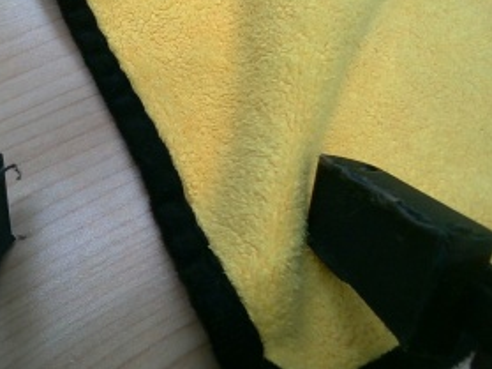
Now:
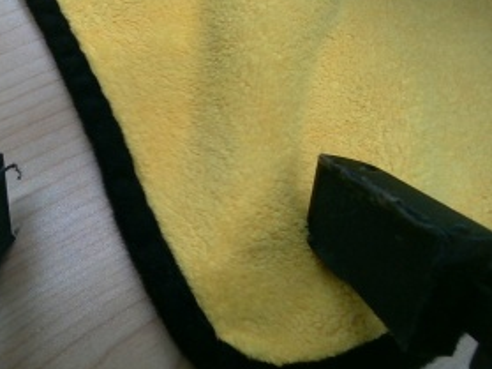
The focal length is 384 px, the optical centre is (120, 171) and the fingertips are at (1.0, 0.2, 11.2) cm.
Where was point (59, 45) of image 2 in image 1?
[97, 62]
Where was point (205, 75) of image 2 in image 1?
[245, 85]
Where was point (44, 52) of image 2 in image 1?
[77, 68]
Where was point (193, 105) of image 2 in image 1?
[234, 117]
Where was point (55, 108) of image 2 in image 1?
[86, 127]
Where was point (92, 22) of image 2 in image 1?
[130, 39]
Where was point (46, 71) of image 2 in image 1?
[81, 88]
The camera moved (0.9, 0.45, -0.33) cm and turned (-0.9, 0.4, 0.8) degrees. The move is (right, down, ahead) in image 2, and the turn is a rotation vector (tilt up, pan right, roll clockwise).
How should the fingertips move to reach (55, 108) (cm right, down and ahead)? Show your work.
Same point in image 1: (86, 127)
Lens distortion: small
Corrected for the turn = (86, 127) rotated by (0.9, -0.4, -0.8) degrees = (83, 121)
Shift in x = 83 - 55 = 28 px
Pixels from centre = 83 - 120 = -37 px
Depth = (focal length * move right - pixels from centre * move ahead) / shift = (384 * 0.9 - (-37) * (-0.33)) / 28 = (345.6 - 12.21) / 28 = 333.39 / 28 = 11.9 cm
Right of the camera = (x - centre x) * depth / focal length = (55 - 120) * 11.9 / 384 = -2.0 cm
Down from the camera = (y - centre y) * depth / focal length = (108 - 171) * 11.9 / 384 = -2.0 cm
Offset = (right, down, depth) - fingertips = (-2.0, -2.0, 11.9) - (1.0, 0.2, 11.2) = (-3.0, -2.2, 0.7) cm
Between the fingers? no
